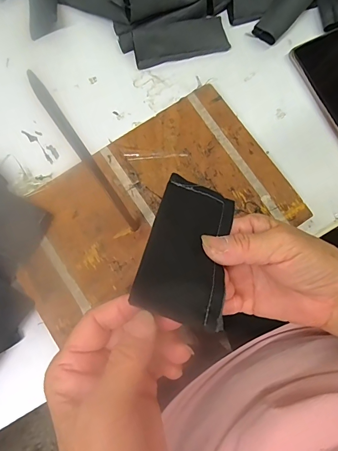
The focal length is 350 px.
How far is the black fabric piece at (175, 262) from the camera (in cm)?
23.7
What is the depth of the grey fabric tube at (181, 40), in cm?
38.6
